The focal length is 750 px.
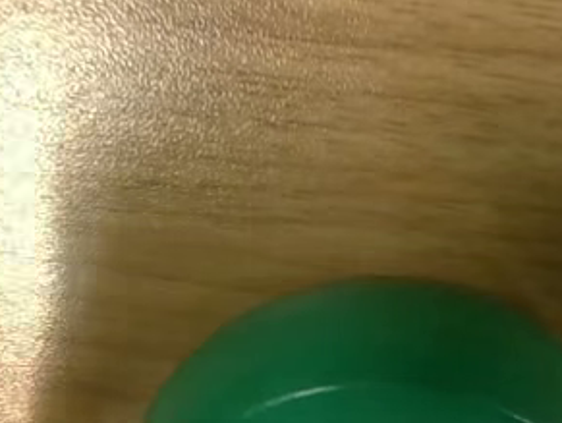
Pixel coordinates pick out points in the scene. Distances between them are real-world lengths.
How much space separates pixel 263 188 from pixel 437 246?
0.066 ft

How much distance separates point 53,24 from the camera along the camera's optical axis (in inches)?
3.12

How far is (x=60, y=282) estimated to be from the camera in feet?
0.292

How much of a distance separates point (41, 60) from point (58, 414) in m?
0.044

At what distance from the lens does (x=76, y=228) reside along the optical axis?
86 mm

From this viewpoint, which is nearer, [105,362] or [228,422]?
[228,422]

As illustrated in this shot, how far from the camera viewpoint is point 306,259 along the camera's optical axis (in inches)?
3.33

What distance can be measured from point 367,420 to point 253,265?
25 mm

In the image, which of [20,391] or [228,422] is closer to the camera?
[228,422]

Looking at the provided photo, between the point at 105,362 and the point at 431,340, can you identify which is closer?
the point at 431,340

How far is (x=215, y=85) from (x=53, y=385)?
0.043m

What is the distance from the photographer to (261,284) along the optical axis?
8.6cm

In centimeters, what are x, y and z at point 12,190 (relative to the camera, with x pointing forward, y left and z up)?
(8.6, 2.9, 0.2)

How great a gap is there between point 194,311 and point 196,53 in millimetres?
30

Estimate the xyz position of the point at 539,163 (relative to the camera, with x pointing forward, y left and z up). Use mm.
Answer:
(78, -27, 5)

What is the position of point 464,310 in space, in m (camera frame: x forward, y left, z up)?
(0.078, -0.020, -0.011)

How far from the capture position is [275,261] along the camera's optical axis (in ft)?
0.280

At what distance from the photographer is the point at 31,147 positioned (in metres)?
0.084

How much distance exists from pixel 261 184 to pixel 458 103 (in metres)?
0.023

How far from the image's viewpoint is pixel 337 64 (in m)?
0.077

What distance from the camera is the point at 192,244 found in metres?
0.086
